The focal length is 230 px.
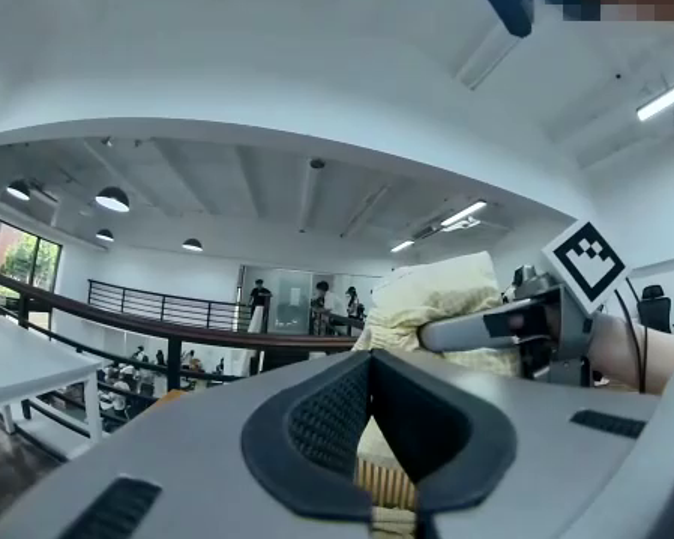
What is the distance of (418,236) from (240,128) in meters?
4.247

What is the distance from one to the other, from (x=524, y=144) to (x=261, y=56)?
8.816 ft

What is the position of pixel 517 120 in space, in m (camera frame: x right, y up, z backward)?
(2.016, 1.683, -1.756)

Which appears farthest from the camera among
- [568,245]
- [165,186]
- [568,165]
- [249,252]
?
[249,252]

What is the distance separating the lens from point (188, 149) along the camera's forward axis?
3356 mm

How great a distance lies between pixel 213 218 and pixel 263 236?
1.437 meters

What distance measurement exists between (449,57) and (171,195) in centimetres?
613.9

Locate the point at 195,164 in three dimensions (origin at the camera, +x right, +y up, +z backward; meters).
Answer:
(-2.752, 1.922, -3.793)

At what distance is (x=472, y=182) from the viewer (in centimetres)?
150.2

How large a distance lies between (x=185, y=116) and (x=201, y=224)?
5237mm

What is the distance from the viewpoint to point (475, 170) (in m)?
1.485

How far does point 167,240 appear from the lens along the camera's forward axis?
211.38 inches

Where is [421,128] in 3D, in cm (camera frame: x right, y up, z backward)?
(61.8, 107.5, -144.5)

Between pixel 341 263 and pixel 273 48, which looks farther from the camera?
pixel 341 263

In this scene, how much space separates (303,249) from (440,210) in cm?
361.0

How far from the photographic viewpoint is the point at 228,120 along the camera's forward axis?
116.7 centimetres

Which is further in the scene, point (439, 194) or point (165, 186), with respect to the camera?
point (165, 186)

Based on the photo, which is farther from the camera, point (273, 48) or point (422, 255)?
point (422, 255)

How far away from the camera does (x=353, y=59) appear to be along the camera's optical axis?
56.16 inches

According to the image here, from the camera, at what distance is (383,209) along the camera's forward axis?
4.715m

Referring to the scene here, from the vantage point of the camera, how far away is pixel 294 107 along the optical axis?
4.187 ft

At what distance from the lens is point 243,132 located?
124.5 cm

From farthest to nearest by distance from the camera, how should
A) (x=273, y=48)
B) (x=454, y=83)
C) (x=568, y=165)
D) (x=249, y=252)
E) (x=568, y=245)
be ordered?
1. (x=249, y=252)
2. (x=568, y=165)
3. (x=454, y=83)
4. (x=273, y=48)
5. (x=568, y=245)
